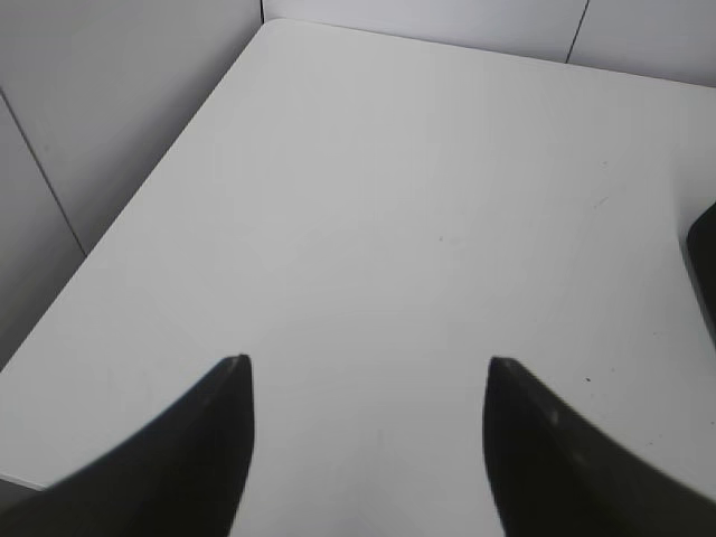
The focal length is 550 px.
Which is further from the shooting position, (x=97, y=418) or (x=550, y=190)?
(x=550, y=190)

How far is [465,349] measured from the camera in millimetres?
407

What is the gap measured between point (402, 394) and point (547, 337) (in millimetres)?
121

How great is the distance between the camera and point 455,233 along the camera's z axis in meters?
0.48

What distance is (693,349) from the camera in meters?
0.41

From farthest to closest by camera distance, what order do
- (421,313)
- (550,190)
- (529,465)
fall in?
(550,190) → (421,313) → (529,465)

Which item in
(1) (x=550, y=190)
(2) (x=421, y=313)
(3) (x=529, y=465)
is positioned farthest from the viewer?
(1) (x=550, y=190)

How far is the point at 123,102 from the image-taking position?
499mm

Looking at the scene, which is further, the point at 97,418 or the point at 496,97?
the point at 496,97

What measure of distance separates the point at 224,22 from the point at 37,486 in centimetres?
52.3

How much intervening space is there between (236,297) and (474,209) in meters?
0.23

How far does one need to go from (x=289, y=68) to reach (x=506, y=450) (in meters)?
0.60

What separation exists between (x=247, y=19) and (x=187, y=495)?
0.72 metres

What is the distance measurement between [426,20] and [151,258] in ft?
1.48

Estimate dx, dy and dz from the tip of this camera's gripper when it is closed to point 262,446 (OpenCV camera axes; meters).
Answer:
(-0.064, 0.094, 0.233)

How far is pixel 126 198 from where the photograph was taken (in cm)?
53.3

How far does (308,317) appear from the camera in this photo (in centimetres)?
42.0

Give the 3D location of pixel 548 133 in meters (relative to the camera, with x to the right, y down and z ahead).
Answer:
(0.196, -0.120, 0.571)

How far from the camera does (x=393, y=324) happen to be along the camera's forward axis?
0.42 m

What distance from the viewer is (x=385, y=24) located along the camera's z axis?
697mm

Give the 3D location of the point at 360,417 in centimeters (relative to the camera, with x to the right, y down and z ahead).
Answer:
(0.2, 11.3, 37.0)

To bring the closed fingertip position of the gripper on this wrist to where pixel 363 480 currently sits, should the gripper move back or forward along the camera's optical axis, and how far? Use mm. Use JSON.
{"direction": "forward", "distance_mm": 222}

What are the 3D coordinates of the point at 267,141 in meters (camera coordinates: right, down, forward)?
(-0.090, -0.108, 0.548)

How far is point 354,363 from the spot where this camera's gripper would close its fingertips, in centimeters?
28.1

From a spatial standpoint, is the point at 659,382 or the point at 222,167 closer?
the point at 659,382

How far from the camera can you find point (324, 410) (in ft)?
1.23

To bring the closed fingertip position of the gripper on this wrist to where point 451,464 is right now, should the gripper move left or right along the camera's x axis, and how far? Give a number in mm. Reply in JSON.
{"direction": "right", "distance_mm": 57}
